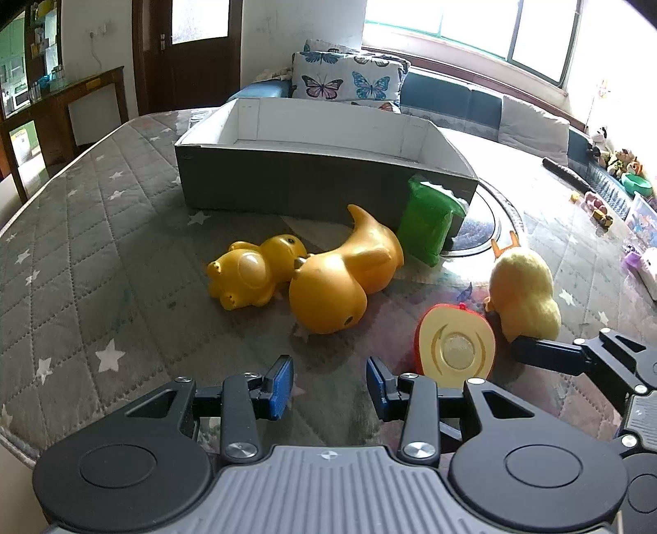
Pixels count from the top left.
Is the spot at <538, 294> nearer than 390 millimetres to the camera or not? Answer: yes
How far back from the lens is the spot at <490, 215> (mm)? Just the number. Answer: 343
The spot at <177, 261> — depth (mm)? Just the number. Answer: 228
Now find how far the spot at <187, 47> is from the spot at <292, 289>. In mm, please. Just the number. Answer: 2501
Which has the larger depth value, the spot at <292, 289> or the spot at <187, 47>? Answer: spot at <187, 47>
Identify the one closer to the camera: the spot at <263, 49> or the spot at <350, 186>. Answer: spot at <350, 186>
